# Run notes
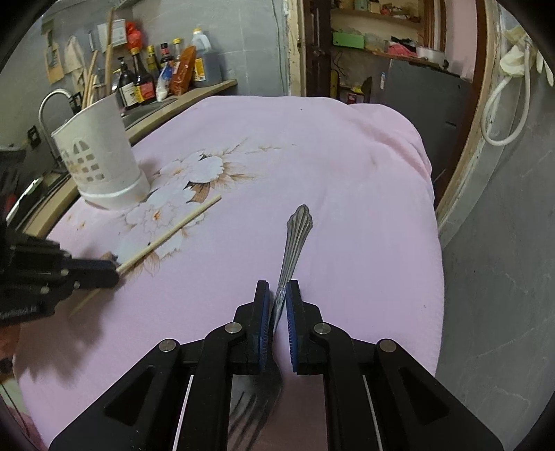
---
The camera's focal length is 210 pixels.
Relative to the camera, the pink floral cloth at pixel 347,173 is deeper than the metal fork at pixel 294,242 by 4.9 cm.
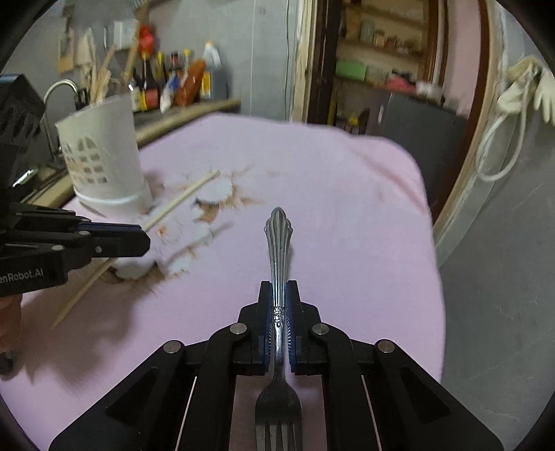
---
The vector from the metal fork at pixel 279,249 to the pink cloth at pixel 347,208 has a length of 10.4 cm.
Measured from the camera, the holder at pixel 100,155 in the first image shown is 15.7 cm away.
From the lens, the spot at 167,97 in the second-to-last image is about 61.8 cm away.
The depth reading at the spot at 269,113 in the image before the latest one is 32.3 cm.
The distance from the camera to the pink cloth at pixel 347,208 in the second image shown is 21.4 cm.
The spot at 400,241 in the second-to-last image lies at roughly 14.5 cm from the camera.
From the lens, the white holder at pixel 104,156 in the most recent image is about 14.9 cm away.
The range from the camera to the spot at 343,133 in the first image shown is 26.2 cm.
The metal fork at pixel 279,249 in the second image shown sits 14.9 cm from the camera.
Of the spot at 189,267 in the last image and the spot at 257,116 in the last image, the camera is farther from the spot at 257,116 in the last image.
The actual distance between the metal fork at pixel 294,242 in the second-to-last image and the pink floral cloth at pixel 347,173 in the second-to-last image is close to 10.2 cm.
